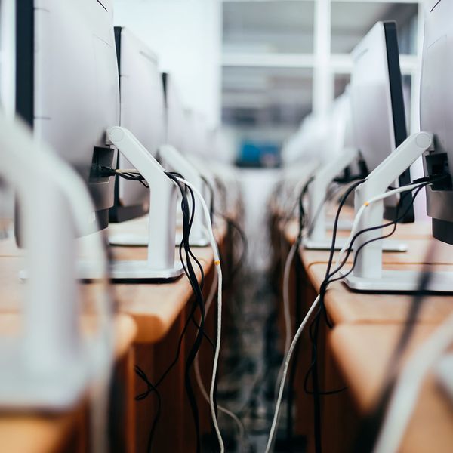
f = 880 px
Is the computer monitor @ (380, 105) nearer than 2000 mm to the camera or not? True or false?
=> True.
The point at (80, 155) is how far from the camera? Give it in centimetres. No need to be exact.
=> Roughly 125 cm.
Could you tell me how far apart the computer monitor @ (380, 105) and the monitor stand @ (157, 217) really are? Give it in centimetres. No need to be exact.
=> Roughly 43 cm.
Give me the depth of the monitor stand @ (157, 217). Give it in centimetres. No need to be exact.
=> Roughly 133 cm.
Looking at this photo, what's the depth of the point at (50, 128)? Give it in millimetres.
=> Roughly 1173 mm.
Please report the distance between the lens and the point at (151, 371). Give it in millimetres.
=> Roughly 1484 mm.
